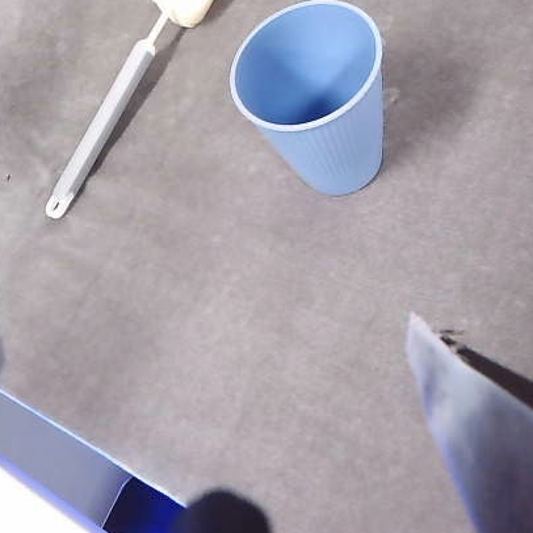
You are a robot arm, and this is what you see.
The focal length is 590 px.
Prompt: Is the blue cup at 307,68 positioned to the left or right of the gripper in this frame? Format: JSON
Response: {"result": "right"}

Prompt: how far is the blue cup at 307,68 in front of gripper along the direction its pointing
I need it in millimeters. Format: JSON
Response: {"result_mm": 264}

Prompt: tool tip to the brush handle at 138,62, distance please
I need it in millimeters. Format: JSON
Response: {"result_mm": 397}

